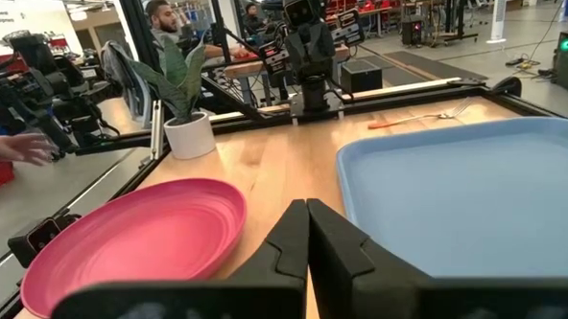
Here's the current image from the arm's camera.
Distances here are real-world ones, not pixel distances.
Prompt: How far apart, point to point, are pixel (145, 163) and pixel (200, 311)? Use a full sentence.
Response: The actual distance between pixel (145, 163) and pixel (200, 311) is close to 705mm.

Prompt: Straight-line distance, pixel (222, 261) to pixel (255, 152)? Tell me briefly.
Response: Straight-line distance, pixel (222, 261) to pixel (255, 152): 321mm.

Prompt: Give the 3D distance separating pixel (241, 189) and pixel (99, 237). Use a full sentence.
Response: distance from pixel (241, 189) to pixel (99, 237) is roughly 209mm

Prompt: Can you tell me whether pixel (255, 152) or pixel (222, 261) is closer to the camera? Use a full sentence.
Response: Pixel (255, 152) and pixel (222, 261) differ in depth, and the closer of them is pixel (222, 261).

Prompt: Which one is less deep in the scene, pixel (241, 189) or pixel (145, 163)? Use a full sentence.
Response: Of pixel (241, 189) and pixel (145, 163), the one in front from the camera's view is pixel (241, 189).

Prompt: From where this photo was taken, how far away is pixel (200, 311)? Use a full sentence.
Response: The range from the camera to pixel (200, 311) is 34mm.

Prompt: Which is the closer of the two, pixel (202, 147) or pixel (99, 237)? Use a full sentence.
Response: Depth-wise, of pixel (202, 147) and pixel (99, 237), the nearer is pixel (99, 237).

